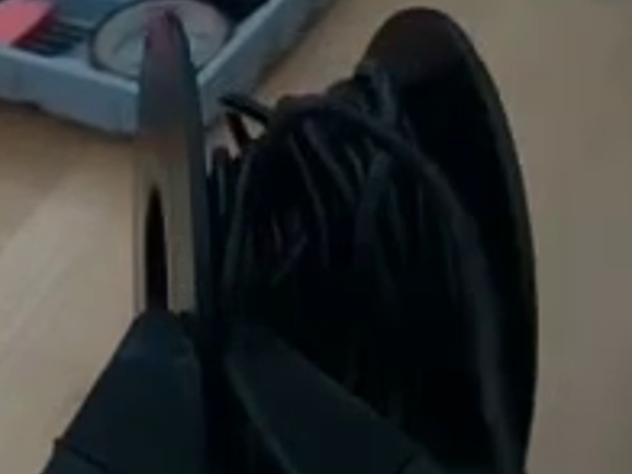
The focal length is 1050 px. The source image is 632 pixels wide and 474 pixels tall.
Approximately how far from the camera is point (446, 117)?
143 millimetres

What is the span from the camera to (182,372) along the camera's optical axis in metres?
0.090

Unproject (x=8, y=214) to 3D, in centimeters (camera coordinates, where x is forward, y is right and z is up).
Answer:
(27.6, -8.4, 0.6)

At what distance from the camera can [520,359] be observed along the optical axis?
0.431ft

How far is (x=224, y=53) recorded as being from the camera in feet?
0.944

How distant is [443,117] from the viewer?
143 mm

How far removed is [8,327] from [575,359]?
0.130 m

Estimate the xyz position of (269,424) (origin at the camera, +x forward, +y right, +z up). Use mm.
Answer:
(82, -4, -14)

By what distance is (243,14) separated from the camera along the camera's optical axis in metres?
0.322

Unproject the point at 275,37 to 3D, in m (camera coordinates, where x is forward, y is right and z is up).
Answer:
(0.308, -0.013, 0.059)

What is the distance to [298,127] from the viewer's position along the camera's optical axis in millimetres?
139

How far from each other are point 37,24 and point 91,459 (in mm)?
269

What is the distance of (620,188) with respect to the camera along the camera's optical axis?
281mm

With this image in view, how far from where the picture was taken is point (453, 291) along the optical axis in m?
0.132
